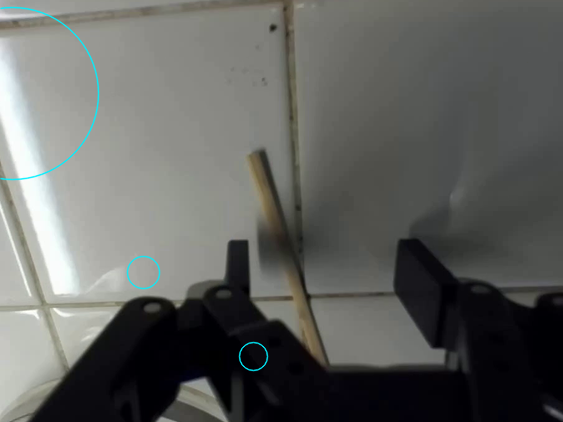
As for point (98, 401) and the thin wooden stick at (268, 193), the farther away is the thin wooden stick at (268, 193).
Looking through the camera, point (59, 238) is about 174 mm away.
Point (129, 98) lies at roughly 153 mm from the camera.
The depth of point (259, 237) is 173 mm.
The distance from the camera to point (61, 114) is 155 mm.
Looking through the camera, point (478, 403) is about 79 mm away.
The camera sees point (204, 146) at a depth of 159 mm.
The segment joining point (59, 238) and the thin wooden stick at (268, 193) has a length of 85 mm.
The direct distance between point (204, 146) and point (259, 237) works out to 41 mm.
